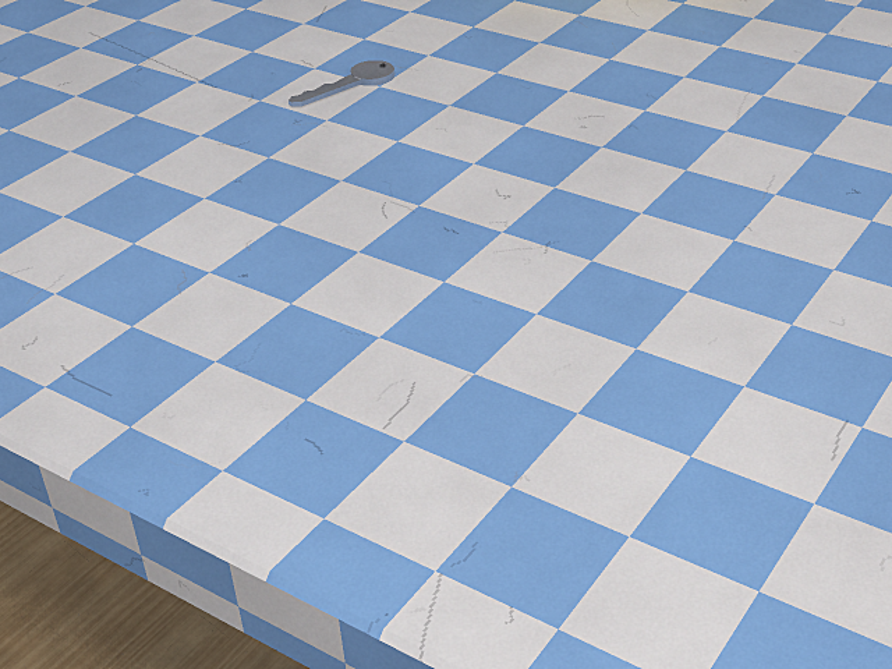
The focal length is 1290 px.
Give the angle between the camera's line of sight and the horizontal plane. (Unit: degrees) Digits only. 36
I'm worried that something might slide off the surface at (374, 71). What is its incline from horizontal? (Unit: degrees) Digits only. 2
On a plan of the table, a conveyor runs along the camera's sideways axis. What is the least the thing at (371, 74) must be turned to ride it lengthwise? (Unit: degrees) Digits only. 48
